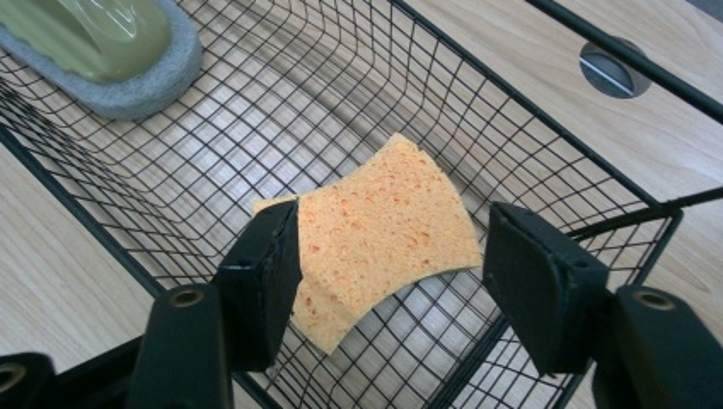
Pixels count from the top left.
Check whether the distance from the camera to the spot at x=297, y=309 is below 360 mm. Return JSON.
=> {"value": true}
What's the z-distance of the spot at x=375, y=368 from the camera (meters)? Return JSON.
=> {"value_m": 0.184}
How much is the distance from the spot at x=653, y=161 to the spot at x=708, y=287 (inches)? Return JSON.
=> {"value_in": 3.0}
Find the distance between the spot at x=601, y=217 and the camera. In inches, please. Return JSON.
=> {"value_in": 8.5}
